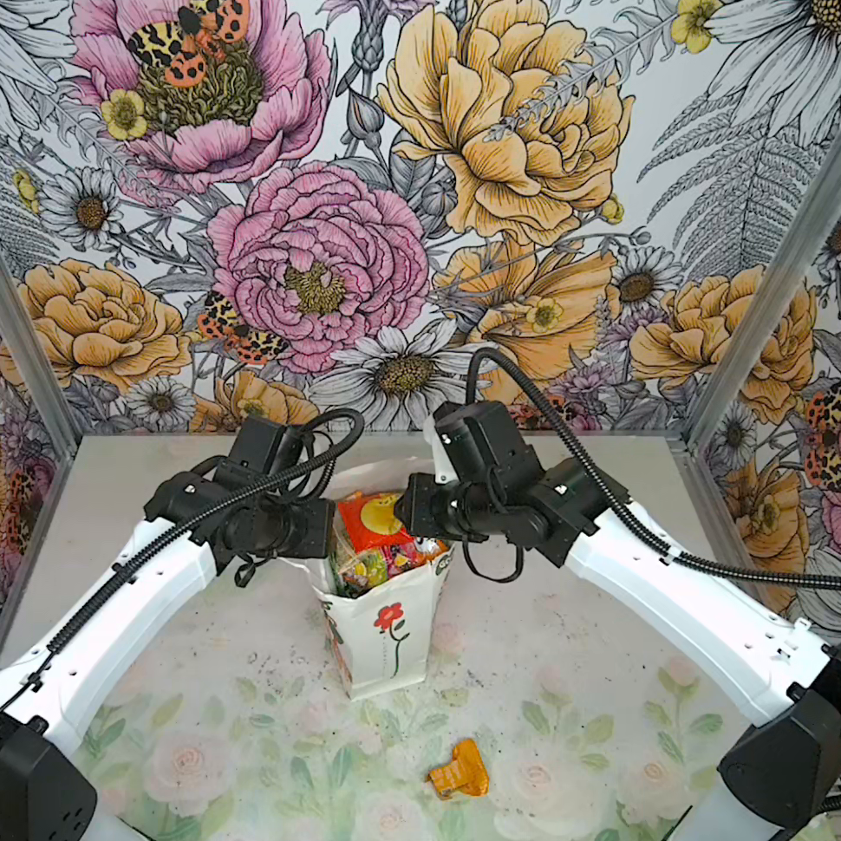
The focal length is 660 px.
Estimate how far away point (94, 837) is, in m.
0.54
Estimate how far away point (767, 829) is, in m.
0.52
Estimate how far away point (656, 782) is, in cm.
84.7
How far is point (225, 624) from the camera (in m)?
0.98
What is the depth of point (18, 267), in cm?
99.4
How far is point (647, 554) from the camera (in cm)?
50.1
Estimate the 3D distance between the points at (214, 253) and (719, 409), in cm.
92.8
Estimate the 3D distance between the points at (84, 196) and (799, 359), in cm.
107.7
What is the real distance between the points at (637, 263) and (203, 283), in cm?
67.1
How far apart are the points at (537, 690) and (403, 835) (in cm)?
27.2
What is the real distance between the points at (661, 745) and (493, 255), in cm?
73.5
